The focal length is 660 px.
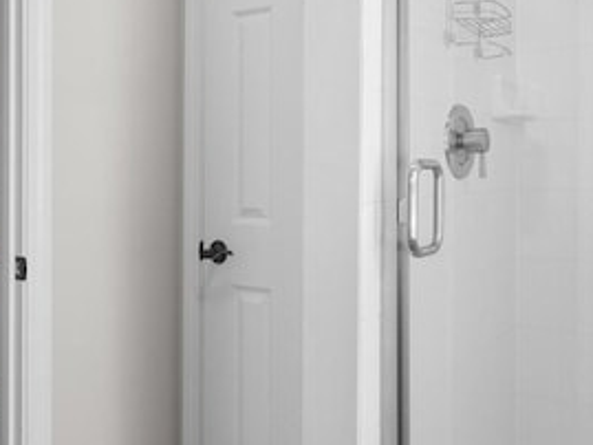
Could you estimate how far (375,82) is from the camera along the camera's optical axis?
1.09 m

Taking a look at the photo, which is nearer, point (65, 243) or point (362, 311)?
point (362, 311)

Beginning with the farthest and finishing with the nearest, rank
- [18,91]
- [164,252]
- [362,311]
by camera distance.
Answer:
[164,252], [18,91], [362,311]

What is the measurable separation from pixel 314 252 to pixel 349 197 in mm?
112

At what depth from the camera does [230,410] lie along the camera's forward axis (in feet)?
6.68

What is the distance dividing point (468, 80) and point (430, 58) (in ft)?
0.43

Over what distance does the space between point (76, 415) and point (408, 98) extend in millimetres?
1251

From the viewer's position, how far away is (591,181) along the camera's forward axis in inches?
52.0

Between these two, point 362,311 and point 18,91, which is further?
point 18,91

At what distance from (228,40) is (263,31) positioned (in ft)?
0.43

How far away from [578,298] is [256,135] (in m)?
0.99

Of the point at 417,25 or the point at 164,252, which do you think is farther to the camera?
the point at 164,252

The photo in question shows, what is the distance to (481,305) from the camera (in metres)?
1.35

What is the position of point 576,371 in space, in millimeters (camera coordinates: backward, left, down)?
(-1386, -607, 323)

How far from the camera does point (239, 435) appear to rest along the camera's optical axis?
2021 millimetres

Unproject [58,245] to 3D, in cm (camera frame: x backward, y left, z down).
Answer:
(-179, 56, 5)

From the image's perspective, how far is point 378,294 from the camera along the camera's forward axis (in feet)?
3.68

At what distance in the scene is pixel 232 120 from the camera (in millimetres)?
1966

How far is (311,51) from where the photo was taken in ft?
3.62

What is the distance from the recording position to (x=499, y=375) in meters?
1.39

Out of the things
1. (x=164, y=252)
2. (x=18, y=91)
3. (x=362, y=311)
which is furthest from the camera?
(x=164, y=252)

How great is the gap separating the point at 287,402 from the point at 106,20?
1.13 meters

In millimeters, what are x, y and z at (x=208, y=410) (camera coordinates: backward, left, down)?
(-2102, 237, 543)
